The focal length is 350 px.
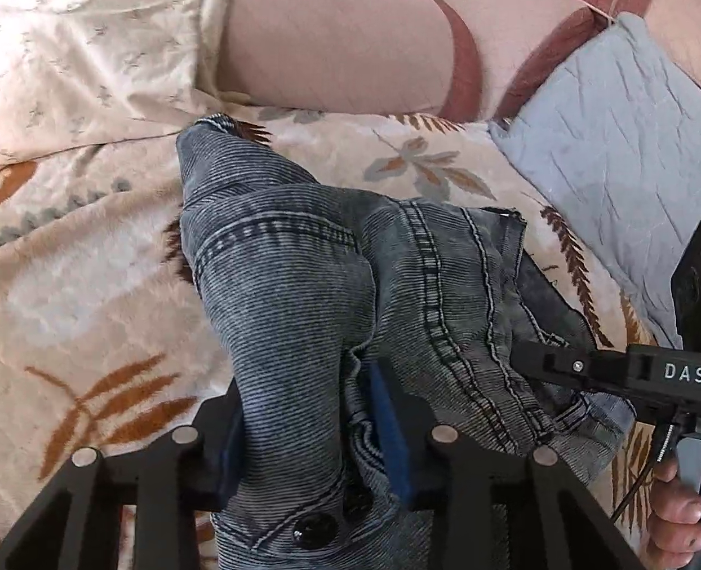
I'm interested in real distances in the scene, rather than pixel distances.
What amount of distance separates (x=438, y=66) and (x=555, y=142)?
0.20 meters

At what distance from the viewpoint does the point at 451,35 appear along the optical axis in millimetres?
418

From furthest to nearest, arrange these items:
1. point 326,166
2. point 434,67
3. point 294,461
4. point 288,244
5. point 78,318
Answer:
point 434,67
point 326,166
point 78,318
point 288,244
point 294,461

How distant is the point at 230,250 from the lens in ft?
0.34

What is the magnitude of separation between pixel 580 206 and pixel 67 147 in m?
0.61

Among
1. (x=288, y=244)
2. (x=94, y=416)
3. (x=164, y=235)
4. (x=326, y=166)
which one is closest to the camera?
(x=288, y=244)

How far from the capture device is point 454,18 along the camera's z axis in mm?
431

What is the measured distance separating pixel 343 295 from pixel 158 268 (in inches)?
5.43

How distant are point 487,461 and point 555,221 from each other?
0.42 m

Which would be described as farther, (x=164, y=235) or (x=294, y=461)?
(x=164, y=235)

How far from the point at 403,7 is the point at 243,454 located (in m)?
0.54

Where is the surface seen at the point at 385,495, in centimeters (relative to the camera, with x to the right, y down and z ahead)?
(1.2, 6.1, 8.7)

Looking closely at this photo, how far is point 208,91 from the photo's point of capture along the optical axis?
288mm

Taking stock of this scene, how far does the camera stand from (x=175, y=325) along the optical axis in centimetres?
17.5

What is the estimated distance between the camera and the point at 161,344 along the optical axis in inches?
6.50

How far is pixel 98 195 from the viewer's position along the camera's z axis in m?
0.21

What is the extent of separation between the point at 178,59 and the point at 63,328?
24.8 centimetres

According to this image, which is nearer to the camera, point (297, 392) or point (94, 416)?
point (297, 392)

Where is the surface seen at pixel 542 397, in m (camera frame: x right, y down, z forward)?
(0.105, 0.060, 0.159)

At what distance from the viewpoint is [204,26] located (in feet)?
0.85

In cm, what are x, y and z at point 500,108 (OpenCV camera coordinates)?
(27.6, -30.9, 52.0)

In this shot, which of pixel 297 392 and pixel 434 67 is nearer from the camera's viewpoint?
pixel 297 392

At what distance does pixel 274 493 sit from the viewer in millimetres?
81
